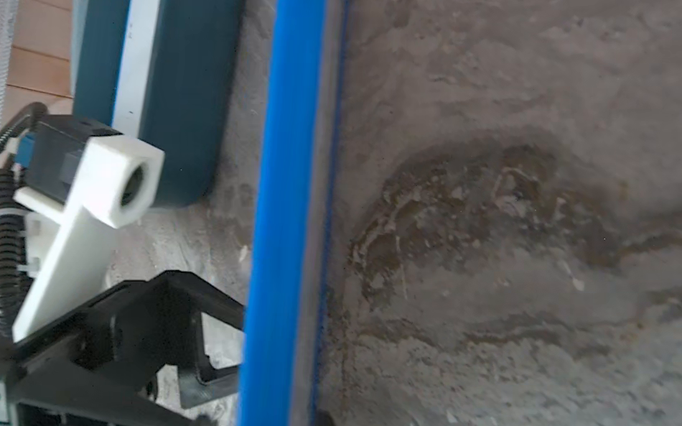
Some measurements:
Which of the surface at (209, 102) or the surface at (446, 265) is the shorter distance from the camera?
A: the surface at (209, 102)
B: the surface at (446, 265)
B
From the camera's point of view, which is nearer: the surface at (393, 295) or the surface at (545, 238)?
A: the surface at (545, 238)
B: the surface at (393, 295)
A
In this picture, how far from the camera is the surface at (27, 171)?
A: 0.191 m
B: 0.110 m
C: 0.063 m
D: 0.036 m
A
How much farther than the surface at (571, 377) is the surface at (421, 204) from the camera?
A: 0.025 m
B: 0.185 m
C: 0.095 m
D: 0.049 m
D
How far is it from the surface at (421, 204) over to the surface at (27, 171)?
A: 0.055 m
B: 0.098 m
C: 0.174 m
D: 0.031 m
C
